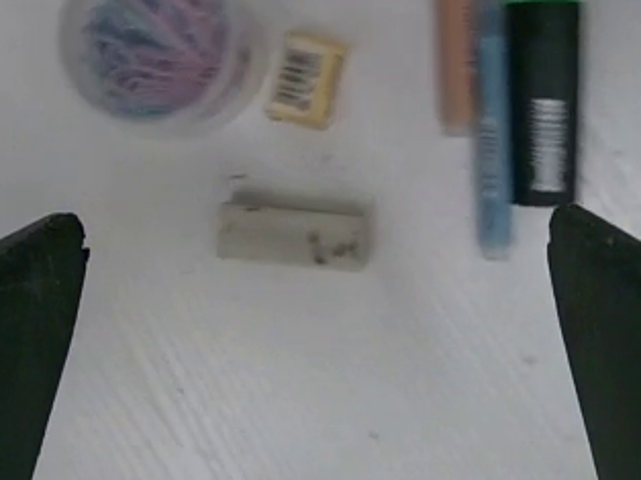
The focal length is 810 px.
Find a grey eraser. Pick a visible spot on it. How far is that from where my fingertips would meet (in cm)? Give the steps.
Where the fingertips would meet: at (314, 228), depth ≈ 14.9 cm
Grey eraser: at (292, 227), depth ≈ 29.3 cm
Forward = object depth - fingertip depth = 29.3 - 14.9 = 14.4 cm
Right of the fingertips ≈ -1.3 cm
Down from the fingertips ≈ 1.8 cm
Straight-line distance = sqrt(forward^2 + right^2 + down^2) = sqrt(14.4^2 + (-1.3)^2 + 1.8^2) = 14.6 cm
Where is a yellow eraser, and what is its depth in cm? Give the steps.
Position in the image: (305, 80)
Edge pixels: (295, 123), (319, 36)
Span in the image = sqrt((319 - 295)^2 + (123 - 36)^2) = 90 px
Real span ≈ 3.2 cm
Depth = focal length * real span / span in the image = 810 * 3.2 / 90 = 28.8 cm
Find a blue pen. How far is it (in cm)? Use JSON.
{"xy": [492, 119], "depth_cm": 28.9}
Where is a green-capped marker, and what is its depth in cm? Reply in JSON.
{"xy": [544, 68], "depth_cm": 28.4}
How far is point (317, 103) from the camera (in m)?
0.291
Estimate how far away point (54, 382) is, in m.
0.133
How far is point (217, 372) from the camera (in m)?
0.304
